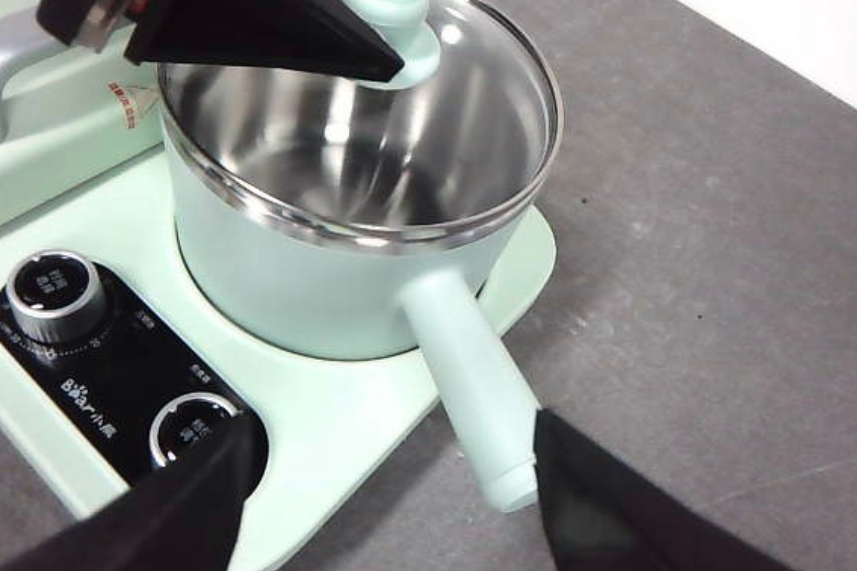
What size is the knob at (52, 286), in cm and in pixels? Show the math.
Physical span ≈ 3.6 cm
Opposite edges: (41, 253), (71, 340)
Span in pixels = √((71 - 41)² + (340 - 253)²) = 92 px
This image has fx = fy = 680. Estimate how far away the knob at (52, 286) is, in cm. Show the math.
Distance = focal length · physical span / span in pixels = 680 · 3.6 / 92 = 26.6 cm
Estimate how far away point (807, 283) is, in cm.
45.5
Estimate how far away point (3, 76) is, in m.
0.266
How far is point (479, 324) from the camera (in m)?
0.240
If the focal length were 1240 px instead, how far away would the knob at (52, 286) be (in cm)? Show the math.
Distance = focal length · physical span / span in pixels = 1240 · 3.6 / 92 = 48.5 cm
